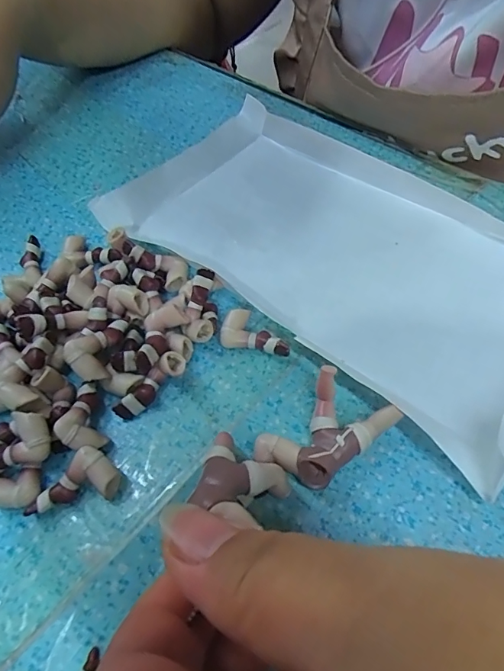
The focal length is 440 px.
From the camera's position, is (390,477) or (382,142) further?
(382,142)

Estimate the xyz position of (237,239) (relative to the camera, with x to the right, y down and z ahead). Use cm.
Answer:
(-0.6, -4.4, 19.9)

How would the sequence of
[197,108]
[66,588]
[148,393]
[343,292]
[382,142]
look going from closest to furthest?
[66,588]
[148,393]
[343,292]
[382,142]
[197,108]

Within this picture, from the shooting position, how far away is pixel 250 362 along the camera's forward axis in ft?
0.542

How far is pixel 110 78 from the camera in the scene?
29.0cm

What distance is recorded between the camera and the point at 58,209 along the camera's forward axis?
0.221 m

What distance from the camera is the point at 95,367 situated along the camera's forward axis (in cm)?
15.1

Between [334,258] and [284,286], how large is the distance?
0.026 meters

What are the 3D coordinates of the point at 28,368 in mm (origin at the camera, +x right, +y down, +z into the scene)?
(-76, 11, 149)

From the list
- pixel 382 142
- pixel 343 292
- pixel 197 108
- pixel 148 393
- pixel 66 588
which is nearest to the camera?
pixel 66 588

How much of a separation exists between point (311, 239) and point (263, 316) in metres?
0.047

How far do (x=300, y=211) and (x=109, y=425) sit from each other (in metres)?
0.128

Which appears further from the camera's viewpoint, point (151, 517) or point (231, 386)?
point (231, 386)

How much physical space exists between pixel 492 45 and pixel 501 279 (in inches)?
4.25

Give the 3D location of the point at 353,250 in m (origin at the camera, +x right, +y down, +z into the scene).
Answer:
(0.044, -0.037, 0.189)

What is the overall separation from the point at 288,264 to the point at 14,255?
129mm

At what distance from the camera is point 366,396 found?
155mm

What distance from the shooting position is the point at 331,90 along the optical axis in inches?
9.50

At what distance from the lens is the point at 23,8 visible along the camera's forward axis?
211mm

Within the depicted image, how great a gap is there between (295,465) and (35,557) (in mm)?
84

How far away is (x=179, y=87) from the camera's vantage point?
0.278m

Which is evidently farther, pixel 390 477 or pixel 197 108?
pixel 197 108

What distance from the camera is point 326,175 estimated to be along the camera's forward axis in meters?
0.219
